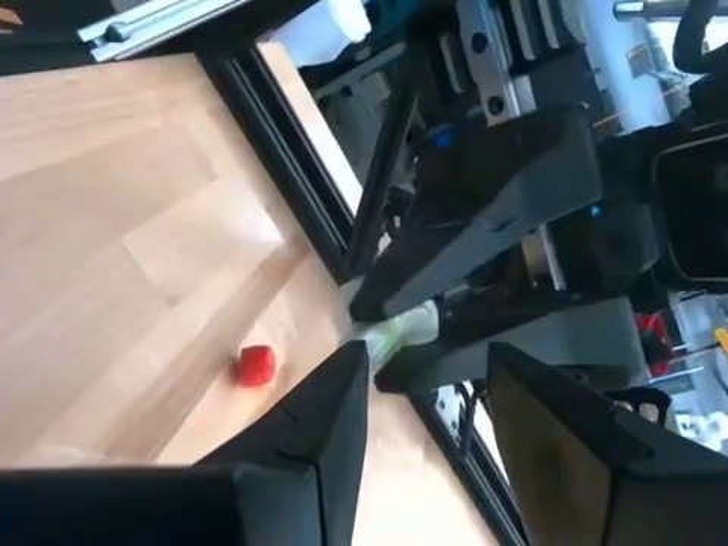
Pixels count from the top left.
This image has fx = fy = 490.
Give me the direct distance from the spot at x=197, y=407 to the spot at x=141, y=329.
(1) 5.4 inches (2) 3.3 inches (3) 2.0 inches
3
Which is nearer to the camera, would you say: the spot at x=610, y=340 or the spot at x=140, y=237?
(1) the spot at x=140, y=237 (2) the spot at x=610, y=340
2
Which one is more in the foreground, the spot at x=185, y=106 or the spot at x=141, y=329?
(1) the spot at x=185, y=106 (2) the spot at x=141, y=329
2
